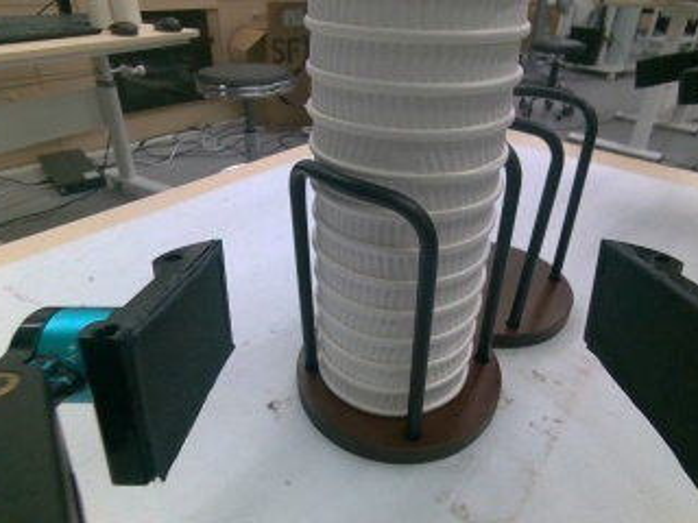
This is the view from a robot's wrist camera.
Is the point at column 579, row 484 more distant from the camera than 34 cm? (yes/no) No.
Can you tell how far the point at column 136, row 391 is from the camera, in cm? Depth: 6.7 cm.
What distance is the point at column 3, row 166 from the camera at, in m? Its depth is about 2.131 m.
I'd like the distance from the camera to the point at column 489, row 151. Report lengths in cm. I'd say 16.5 cm.
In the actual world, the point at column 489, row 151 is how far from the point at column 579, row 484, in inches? Roughly 6.0 in.
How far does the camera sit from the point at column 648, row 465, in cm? The camera is 21.2 cm from the point at column 648, row 465.
